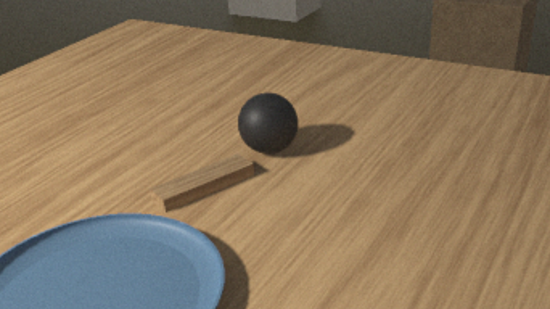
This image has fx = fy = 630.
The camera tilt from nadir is 61 degrees.
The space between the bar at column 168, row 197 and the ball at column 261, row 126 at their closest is 1.3cm.
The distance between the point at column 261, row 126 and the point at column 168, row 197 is 10.7cm.
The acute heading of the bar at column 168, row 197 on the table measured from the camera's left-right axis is 36 degrees.
